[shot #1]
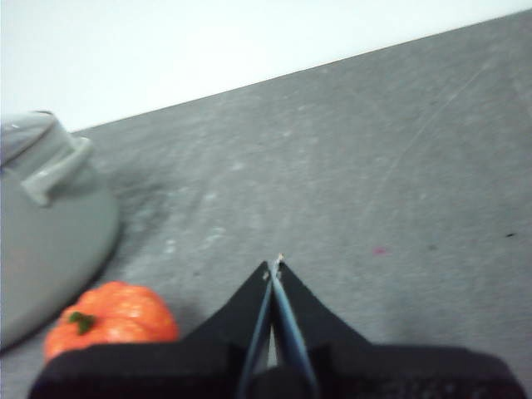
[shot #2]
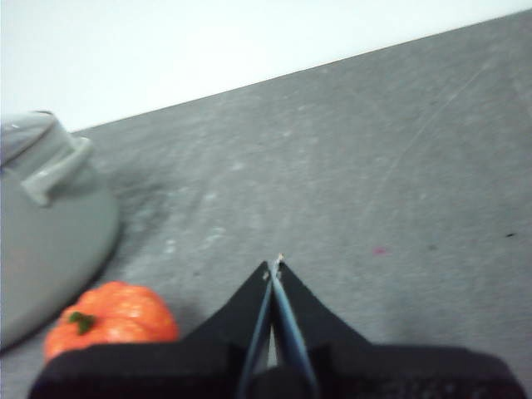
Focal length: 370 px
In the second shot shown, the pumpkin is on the left.
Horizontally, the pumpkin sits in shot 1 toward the left.
